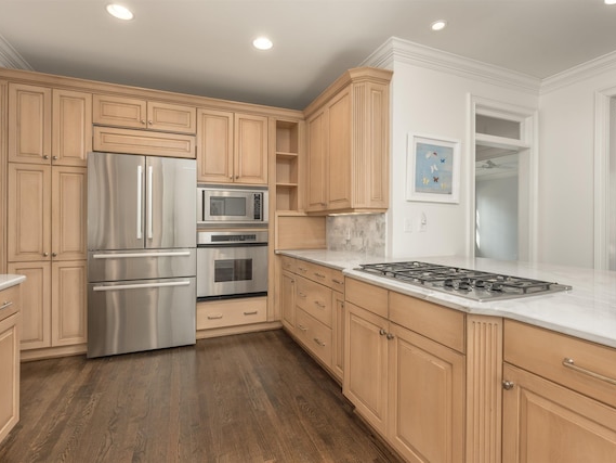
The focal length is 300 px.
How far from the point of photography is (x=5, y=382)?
1584 mm

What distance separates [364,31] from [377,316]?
2.18 metres

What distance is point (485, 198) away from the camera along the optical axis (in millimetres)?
6495

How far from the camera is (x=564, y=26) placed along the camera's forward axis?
2367 mm

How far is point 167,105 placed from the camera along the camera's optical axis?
306 centimetres

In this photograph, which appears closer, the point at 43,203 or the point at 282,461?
the point at 282,461

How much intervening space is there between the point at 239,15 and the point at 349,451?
2922mm

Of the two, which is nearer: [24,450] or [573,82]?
[24,450]

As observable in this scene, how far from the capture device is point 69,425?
181 cm

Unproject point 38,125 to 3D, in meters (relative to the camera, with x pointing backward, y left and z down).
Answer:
(-2.66, 2.43, -0.96)

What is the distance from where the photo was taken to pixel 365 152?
2591 mm

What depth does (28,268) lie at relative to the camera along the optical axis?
2637 mm

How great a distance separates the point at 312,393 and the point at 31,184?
9.88 feet

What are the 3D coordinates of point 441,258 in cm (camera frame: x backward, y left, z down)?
(-260, -113, 23)

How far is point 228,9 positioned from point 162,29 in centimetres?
62

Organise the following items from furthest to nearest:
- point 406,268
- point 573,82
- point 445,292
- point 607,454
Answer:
point 573,82 → point 406,268 → point 445,292 → point 607,454

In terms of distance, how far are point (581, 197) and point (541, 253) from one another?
65 cm

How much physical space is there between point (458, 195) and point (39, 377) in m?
3.91

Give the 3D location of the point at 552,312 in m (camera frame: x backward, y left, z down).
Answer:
(-1.04, -0.82, 0.27)

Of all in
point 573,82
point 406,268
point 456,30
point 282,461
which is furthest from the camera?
point 573,82

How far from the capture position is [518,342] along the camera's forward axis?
106cm

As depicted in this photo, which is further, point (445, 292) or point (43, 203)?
point (43, 203)

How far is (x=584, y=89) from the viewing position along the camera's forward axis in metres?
2.97
